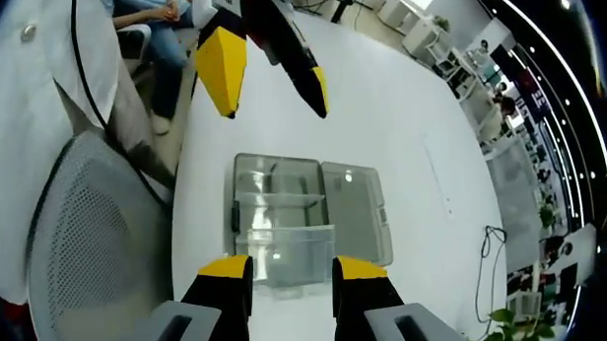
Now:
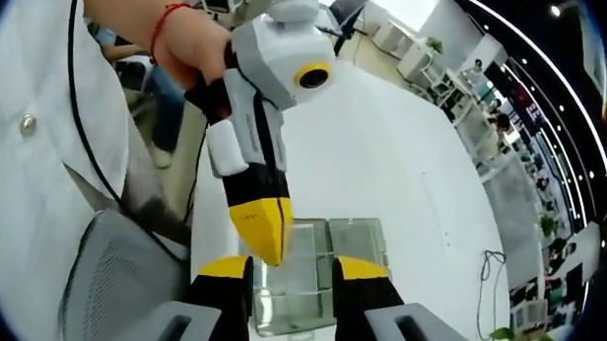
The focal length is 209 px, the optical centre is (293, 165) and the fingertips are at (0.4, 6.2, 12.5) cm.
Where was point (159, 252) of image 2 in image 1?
[139, 186]
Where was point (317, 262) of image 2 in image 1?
[308, 208]
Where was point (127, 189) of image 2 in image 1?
[114, 123]
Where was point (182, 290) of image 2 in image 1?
[163, 234]
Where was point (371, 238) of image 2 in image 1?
[368, 189]
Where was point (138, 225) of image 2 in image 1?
[123, 158]
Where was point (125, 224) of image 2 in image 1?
[105, 149]
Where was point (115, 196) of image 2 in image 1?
[104, 125]
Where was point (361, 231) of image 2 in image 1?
[356, 180]
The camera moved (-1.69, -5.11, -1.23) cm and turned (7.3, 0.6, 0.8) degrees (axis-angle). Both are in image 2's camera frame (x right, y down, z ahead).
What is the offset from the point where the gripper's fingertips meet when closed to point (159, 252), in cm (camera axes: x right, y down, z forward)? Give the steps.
In image 1: (139, 186)
Lens distortion: too large to triangulate
Depth ≈ 19.0 cm
Right of the camera ≈ -15.5 cm
Down from the camera ≈ 10.1 cm
Offset = (right, down, depth) - fingertips = (-15.5, 10.1, 19.0) - (0.4, 6.2, 12.5) = (-15.9, 3.9, 6.5) cm
Between the fingers? no
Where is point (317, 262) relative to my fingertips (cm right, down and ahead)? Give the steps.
In image 1: (308, 208)
Lens distortion: too large to triangulate
Depth ≈ 30.0 cm
Right of the camera ≈ 3.8 cm
Down from the camera ≈ 15.2 cm
Offset = (right, down, depth) - fingertips = (3.8, 15.2, 30.0) - (0.4, 6.2, 12.5) = (3.4, 9.0, 17.5) cm
Between the fingers? no
